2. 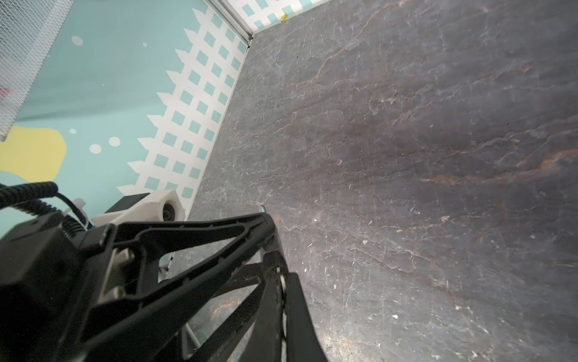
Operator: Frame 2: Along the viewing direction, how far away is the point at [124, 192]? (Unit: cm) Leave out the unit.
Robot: 50.4
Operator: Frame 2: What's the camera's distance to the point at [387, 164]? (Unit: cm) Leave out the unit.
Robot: 26.9
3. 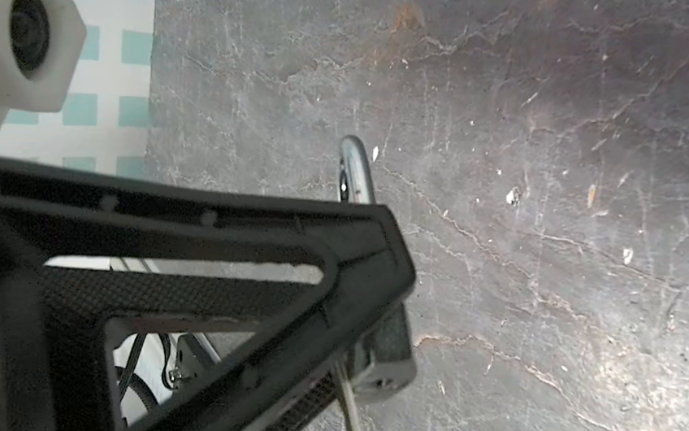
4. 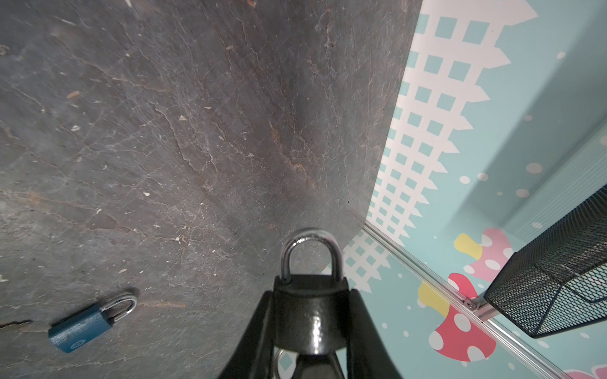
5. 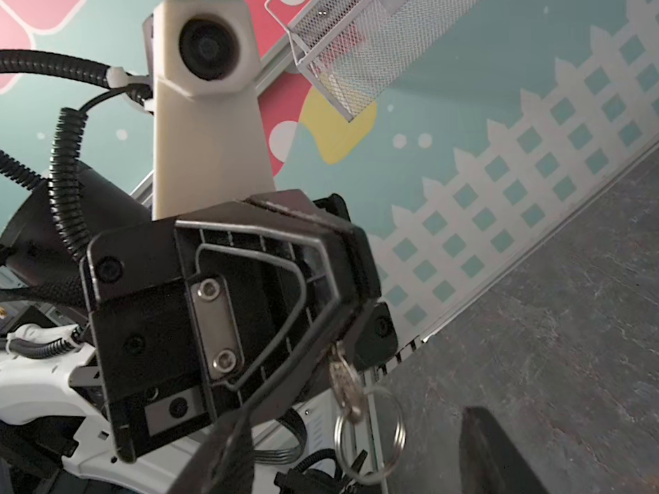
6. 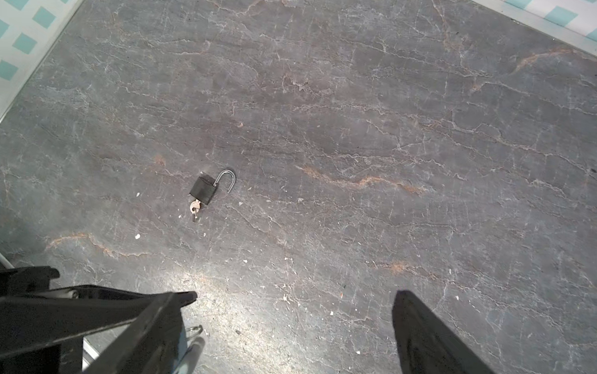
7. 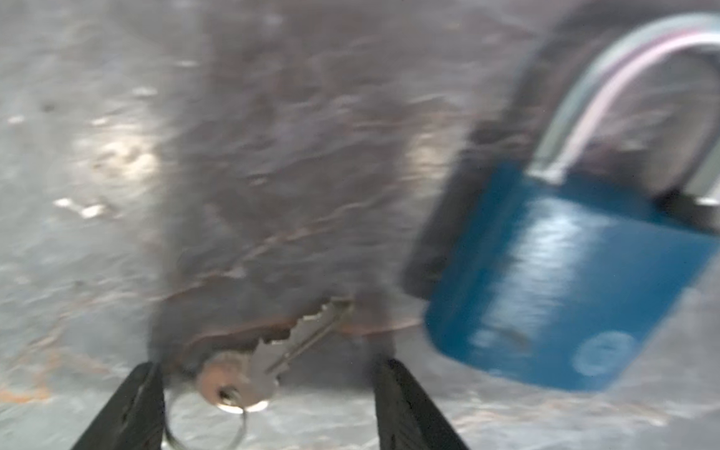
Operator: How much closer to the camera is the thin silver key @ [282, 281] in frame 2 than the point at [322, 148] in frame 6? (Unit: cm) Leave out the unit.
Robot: 30.9
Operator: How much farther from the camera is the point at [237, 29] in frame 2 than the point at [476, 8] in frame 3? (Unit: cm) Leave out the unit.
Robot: 43.2
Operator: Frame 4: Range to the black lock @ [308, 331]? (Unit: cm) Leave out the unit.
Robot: 7.4
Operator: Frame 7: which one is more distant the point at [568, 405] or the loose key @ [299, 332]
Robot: point at [568, 405]
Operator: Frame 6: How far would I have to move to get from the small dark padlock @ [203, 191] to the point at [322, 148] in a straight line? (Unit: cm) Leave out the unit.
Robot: 18.5
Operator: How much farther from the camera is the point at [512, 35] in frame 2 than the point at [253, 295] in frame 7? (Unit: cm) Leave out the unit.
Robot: 13.6
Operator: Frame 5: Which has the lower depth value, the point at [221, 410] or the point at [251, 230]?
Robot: point at [251, 230]
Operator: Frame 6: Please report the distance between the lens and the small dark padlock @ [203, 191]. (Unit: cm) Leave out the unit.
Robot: 39.6
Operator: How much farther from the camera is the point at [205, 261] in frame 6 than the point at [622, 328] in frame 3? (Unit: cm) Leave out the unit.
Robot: 22.8
